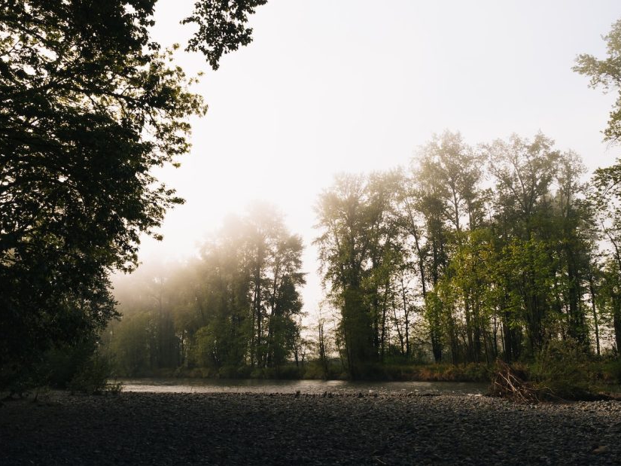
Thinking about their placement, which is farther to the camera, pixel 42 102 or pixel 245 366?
pixel 245 366

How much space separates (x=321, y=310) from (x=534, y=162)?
21628 millimetres

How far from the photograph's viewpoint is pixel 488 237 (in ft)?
105

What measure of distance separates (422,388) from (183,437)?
19148 millimetres

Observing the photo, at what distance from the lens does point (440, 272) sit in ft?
127

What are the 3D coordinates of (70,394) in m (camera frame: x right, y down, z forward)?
(-10.87, 7.32, 19.33)

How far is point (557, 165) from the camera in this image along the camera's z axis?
3749 centimetres

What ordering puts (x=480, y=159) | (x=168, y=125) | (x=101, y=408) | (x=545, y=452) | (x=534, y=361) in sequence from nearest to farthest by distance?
1. (x=545, y=452)
2. (x=168, y=125)
3. (x=101, y=408)
4. (x=534, y=361)
5. (x=480, y=159)

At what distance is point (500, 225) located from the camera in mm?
38068

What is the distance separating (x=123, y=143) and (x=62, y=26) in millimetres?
3470

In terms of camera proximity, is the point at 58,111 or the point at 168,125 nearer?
the point at 58,111

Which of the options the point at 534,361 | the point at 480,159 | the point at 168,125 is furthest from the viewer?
the point at 480,159

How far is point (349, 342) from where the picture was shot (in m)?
35.2

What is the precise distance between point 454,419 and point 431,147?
100 feet

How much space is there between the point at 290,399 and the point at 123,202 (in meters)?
11.2

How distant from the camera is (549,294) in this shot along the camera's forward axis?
31.6 metres

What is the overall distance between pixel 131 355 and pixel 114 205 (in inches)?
2038

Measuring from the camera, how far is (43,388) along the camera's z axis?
52.9 ft

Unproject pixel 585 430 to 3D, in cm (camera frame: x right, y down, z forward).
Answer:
(636, 458, 1047)

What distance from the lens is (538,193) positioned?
37.2 m

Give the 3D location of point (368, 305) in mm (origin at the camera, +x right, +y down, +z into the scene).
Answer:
(4844, 6089, 37138)

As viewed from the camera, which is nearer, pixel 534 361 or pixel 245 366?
pixel 534 361

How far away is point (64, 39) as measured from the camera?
10.9 meters
